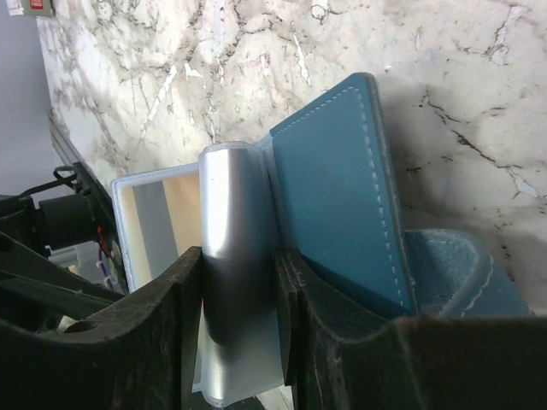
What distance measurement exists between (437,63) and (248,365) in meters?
0.11

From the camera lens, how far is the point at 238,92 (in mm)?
169

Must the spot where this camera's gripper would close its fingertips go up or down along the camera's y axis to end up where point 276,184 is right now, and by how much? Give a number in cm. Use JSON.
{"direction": "up", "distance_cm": 2.7}

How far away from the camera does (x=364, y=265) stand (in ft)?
0.33

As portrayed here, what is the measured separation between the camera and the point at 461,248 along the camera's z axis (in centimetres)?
8.9

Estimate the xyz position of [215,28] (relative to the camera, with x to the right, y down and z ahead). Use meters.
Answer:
(-0.027, -0.082, 0.171)

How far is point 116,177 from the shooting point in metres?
0.37

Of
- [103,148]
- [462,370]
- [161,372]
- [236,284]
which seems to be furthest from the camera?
[103,148]

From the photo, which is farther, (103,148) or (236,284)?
(103,148)

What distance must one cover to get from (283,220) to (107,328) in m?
0.08

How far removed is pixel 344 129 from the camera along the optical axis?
9.8 cm

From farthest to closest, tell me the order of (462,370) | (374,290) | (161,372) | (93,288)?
1. (93,288)
2. (374,290)
3. (161,372)
4. (462,370)

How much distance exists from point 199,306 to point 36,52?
636 millimetres

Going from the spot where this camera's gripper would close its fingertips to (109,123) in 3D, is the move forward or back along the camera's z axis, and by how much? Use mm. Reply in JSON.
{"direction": "forward", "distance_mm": 196}

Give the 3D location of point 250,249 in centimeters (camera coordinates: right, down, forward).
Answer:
(-0.8, 1.6, 13.0)

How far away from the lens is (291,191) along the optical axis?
0.13m

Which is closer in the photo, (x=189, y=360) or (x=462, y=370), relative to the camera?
(x=462, y=370)

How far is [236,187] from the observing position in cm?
12.9

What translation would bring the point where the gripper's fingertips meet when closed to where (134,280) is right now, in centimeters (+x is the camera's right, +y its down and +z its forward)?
(-4.6, 1.3, 0.8)

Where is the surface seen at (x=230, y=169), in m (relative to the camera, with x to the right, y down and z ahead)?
(-0.015, -0.012, 0.128)

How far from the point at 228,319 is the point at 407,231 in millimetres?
69

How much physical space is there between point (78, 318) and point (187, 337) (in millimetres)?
88

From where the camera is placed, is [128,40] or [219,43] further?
[128,40]

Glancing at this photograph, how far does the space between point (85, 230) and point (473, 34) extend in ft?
1.49

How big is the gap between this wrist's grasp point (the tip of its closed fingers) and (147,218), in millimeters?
43

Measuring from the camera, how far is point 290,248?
134 millimetres

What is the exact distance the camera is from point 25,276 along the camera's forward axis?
0.16 meters
